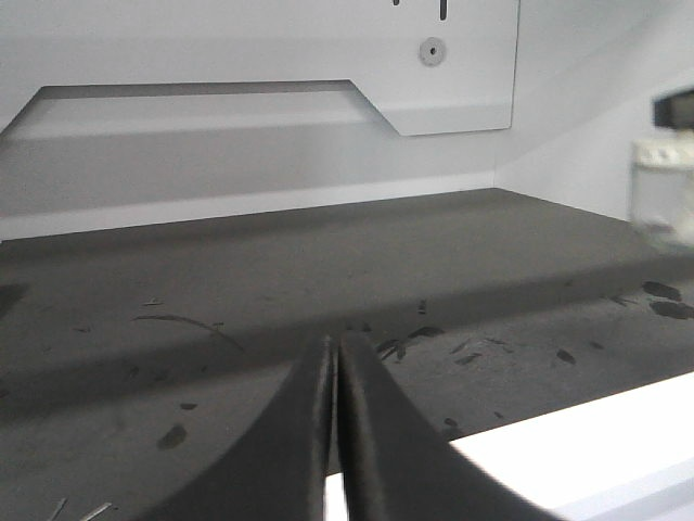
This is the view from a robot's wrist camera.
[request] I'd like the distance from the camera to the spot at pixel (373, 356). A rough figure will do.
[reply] 4 inches
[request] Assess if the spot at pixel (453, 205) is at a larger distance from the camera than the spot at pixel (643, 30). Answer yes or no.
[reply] Yes
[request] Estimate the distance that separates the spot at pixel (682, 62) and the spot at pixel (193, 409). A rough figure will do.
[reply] 31 inches
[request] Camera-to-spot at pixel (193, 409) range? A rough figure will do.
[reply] 16 inches
